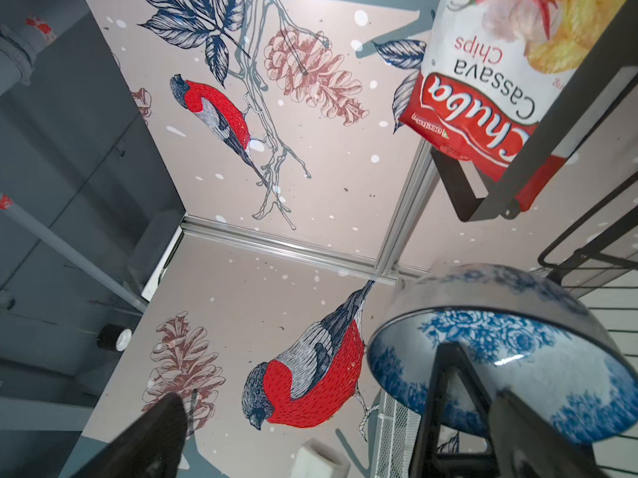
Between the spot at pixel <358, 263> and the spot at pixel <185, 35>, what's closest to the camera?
The spot at pixel <185, 35>.
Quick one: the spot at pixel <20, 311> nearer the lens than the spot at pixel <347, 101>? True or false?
False.
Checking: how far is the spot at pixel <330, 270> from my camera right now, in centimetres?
80.8 cm.
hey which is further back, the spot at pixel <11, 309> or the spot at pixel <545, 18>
The spot at pixel <11, 309>.
